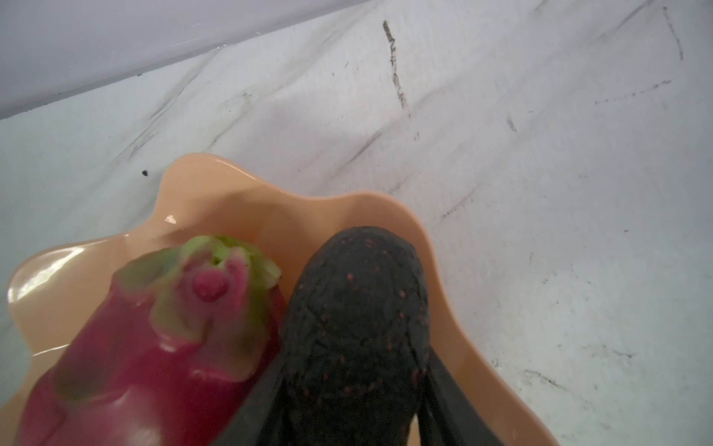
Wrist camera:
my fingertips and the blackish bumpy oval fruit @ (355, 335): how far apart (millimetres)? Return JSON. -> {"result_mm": 37}
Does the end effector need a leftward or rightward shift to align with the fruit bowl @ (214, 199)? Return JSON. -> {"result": "left"}
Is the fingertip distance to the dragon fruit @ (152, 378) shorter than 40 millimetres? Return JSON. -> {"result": false}
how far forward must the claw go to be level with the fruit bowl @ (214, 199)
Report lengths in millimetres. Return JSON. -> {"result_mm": 52}
